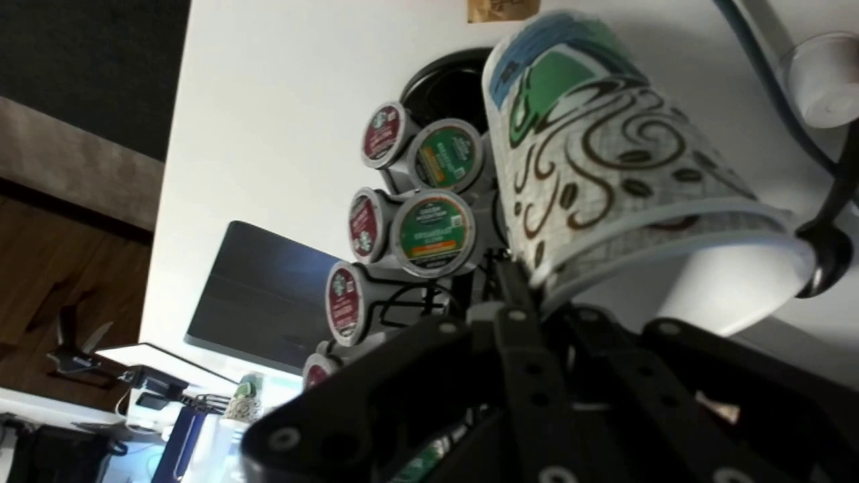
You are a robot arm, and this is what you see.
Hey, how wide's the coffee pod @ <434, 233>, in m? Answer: 0.050 m
